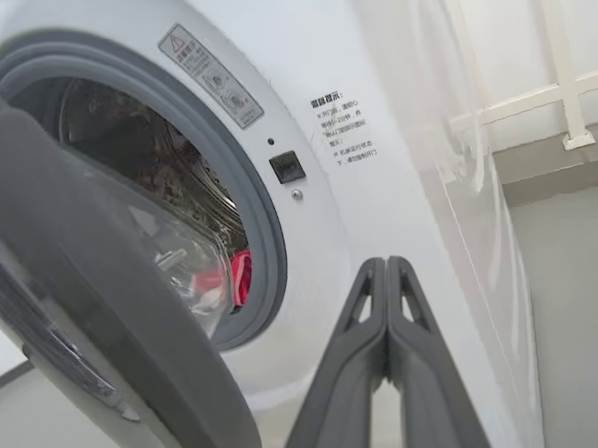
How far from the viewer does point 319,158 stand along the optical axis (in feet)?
0.873

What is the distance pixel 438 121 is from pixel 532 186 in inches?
27.74

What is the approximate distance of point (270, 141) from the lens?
0.296 meters

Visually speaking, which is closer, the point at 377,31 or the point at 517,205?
the point at 377,31

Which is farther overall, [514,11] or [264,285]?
[514,11]

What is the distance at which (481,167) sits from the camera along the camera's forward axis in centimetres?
45.1

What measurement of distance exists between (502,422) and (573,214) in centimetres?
63.4

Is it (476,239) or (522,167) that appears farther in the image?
(522,167)

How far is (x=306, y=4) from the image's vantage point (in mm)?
219

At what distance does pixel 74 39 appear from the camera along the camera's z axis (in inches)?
12.41

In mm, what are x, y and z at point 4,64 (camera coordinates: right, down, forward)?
(-237, -130, 355)

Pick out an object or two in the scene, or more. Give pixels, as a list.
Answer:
- grey rubber ring (263,236)

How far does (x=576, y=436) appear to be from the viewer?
441 mm

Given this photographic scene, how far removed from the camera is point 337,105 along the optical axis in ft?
0.795

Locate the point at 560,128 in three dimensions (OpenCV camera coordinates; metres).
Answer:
(0.653, -0.241, 0.906)

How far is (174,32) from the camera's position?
0.280 meters

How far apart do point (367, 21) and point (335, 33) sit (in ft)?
0.067

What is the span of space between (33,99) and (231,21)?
0.830 ft
